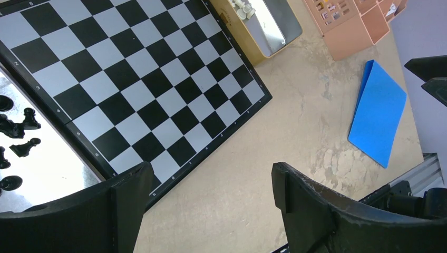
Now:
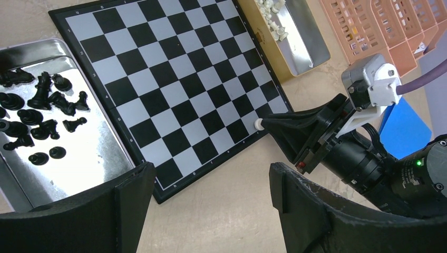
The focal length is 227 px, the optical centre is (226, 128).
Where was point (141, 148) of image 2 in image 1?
[110, 161]
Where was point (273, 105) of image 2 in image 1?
[248, 91]
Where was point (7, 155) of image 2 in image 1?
out of view
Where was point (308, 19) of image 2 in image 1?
out of view
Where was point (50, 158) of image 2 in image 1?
[4, 191]
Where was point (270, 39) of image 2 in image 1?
[236, 19]
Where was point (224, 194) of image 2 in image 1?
[208, 191]
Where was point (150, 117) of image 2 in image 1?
[114, 126]
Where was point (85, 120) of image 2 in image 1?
[38, 141]
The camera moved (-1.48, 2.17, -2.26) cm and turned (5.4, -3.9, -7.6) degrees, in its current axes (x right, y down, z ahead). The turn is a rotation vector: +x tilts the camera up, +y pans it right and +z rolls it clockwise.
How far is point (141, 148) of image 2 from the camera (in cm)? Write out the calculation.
Same point in image 1: (110, 161)
Lens distortion: small
Corrected for the turn = (110, 161) rotated by (-5.4, 3.9, 7.6) degrees = (123, 167)
Parallax in y = 167 - 148 = 19 px
Pixels from centre = 167 - 128 = 39 px
Depth = (focal length · move down - pixels from centre · move ahead) / parallax = (227 · 2.17 - 39 · (-2.26)) / 19 = (492.59 - (-88.14)) / 19 = 580.73 / 19 = 30.6 cm
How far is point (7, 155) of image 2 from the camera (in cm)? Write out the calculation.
Same point in image 1: out of view, so can't triangulate
Depth by eye ≈ 25.4 cm
